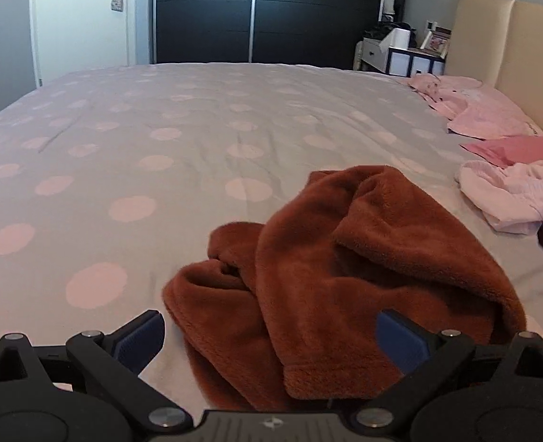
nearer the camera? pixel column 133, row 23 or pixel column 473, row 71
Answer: Pixel column 473, row 71.
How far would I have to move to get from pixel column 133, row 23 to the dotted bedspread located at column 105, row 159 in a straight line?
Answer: 77.1 inches.
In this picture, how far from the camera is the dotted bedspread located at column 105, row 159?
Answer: 24.4 inches.
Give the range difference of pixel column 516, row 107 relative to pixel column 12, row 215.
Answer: 22.3 inches.
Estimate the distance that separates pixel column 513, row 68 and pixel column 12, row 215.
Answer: 64.1 inches.
